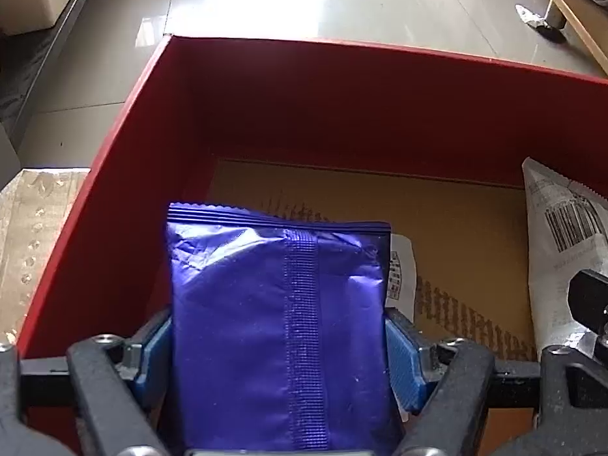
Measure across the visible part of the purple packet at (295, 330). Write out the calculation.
Physical size ≈ 5.7 cm
Endpoints: (172, 329), (383, 331)
Apparent size = √((383 - 172)² + (331 - 329)²) = 211 px
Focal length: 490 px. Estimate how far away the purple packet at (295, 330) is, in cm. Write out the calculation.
Depth = focal length × physical size / apparent size = 490 × 5.7 / 211 = 13.2 cm
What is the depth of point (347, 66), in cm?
19.4
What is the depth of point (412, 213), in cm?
21.5
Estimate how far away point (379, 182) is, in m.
0.226
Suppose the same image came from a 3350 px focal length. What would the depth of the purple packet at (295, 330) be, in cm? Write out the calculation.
Depth = focal length × physical size / apparent size = 3350 × 5.7 / 211 = 90.5 cm
